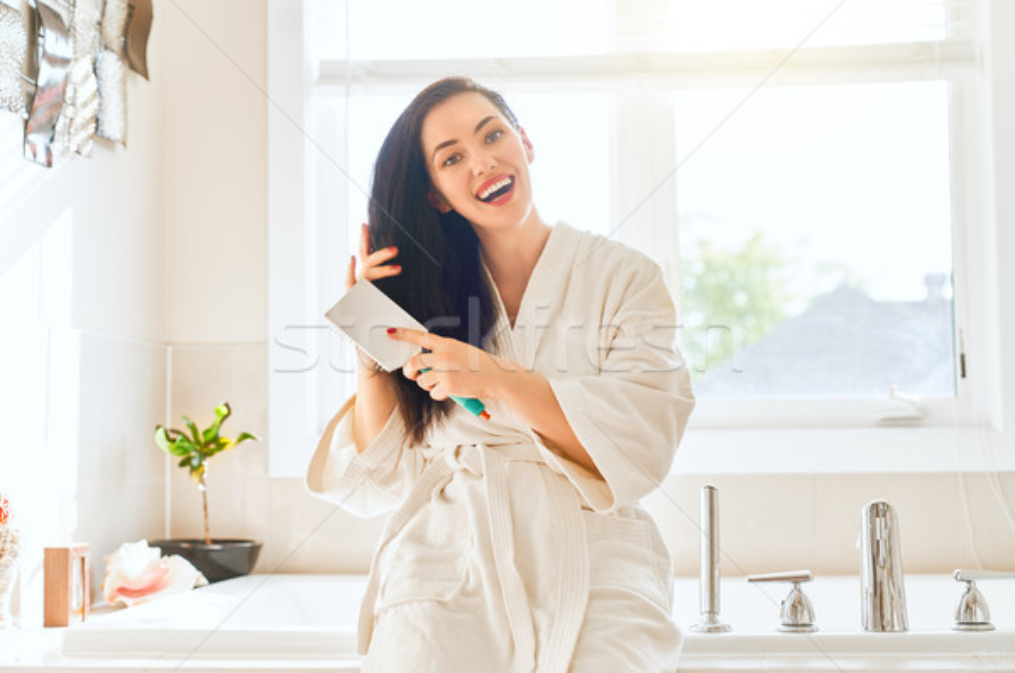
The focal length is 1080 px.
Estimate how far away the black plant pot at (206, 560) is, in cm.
204.9
